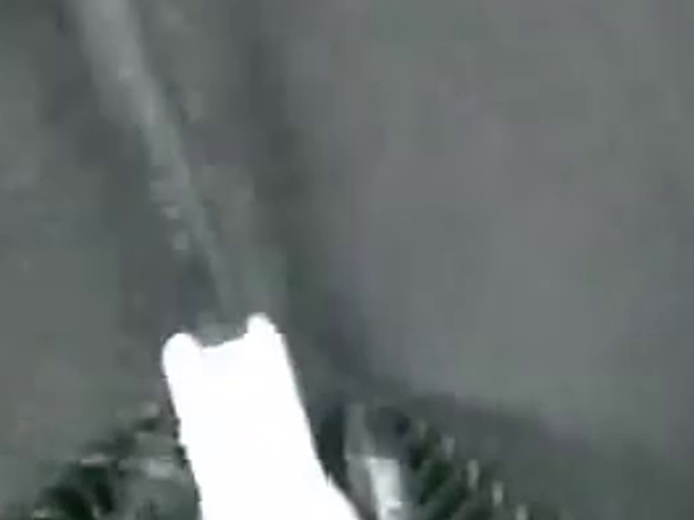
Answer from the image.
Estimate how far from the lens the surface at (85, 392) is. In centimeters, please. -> It's roughly 12.0 cm from the lens.
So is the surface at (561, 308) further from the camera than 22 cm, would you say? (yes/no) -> no
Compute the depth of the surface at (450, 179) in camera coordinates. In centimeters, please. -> 11.4 cm.
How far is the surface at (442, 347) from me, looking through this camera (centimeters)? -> Estimated at 12.1 cm.
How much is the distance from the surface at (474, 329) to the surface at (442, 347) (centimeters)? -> 0.4 cm or so.
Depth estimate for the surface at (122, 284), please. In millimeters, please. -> Its depth is about 116 mm.
